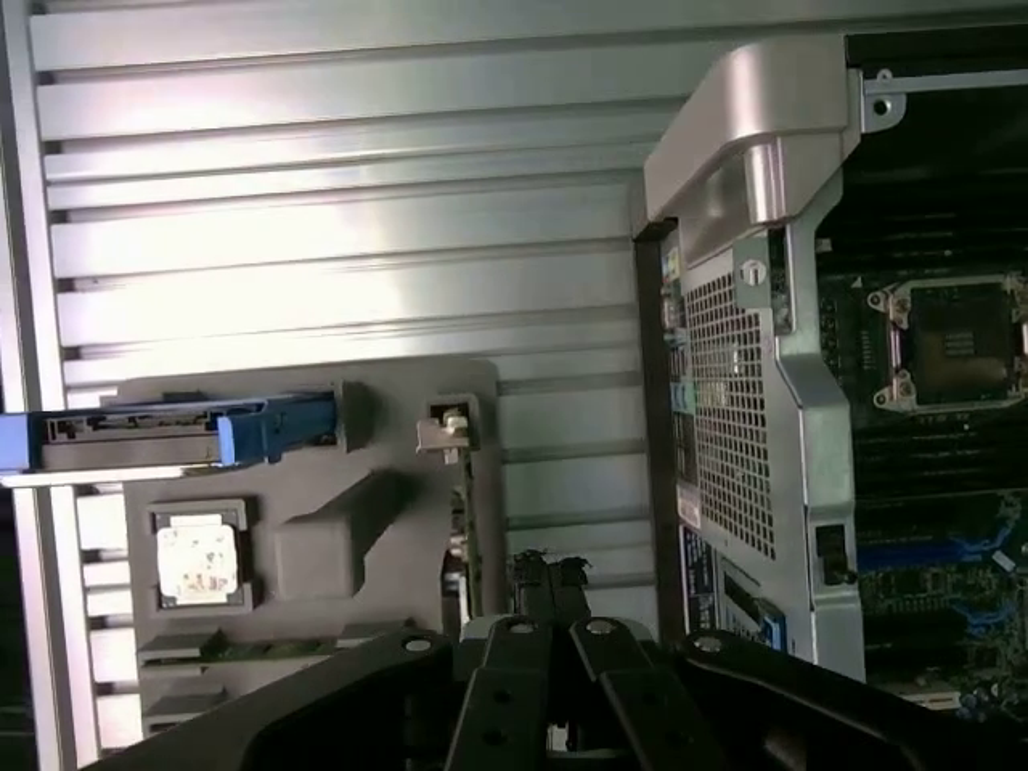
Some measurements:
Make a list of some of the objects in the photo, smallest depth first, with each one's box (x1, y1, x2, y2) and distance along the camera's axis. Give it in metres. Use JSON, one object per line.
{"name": "metal bracket part", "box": [861, 69, 908, 133], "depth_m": 0.206}
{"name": "silver computer case", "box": [644, 35, 864, 678], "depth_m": 0.215}
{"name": "metal bracket part", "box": [416, 395, 482, 623], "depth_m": 0.246}
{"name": "cpu processor chip", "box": [149, 500, 254, 612], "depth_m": 0.350}
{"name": "gray foam tray", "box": [117, 358, 506, 713], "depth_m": 0.369}

